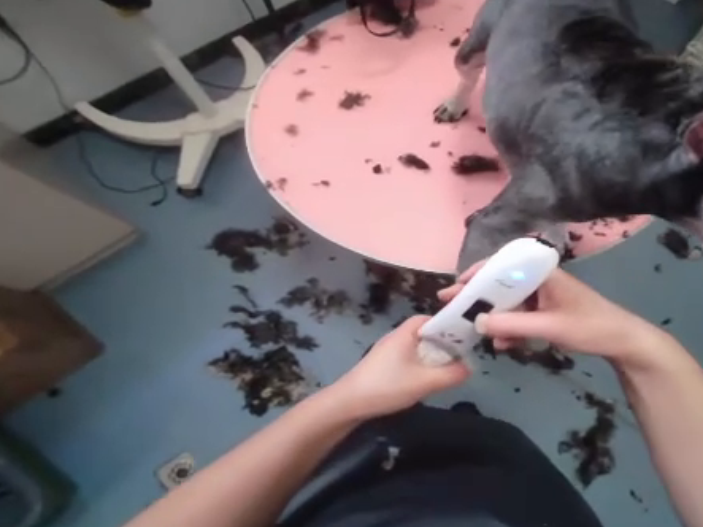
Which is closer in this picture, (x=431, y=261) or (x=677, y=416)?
(x=677, y=416)

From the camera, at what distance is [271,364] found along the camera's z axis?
59.79 inches

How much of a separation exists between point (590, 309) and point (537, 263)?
60 millimetres

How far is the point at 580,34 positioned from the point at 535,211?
0.204m

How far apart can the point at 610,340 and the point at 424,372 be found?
6.00 inches

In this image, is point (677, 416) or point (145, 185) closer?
point (677, 416)

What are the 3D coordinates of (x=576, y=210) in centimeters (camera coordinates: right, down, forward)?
(17.1, -5.3, 35.5)

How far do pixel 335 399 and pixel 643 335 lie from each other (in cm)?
22.7

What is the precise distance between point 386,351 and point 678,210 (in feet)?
0.865

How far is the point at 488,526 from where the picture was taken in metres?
0.306

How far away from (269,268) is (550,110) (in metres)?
1.321

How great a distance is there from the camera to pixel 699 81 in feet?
0.920

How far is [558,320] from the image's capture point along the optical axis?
310mm

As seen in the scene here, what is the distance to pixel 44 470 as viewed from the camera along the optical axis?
5.095 ft

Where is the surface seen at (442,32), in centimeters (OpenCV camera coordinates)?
(15.8, -53.3, 82.2)

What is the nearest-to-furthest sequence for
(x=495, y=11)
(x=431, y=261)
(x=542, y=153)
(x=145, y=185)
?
1. (x=542, y=153)
2. (x=495, y=11)
3. (x=431, y=261)
4. (x=145, y=185)

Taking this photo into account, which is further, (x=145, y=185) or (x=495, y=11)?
(x=145, y=185)

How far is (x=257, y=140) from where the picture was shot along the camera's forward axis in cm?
80.1

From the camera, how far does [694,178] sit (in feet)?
0.882

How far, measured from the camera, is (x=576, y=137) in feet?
1.108

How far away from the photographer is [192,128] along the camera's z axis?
1.591m

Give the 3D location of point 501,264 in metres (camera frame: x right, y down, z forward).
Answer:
(0.096, 0.001, 0.309)

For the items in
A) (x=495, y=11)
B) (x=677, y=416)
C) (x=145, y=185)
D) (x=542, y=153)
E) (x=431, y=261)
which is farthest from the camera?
(x=145, y=185)
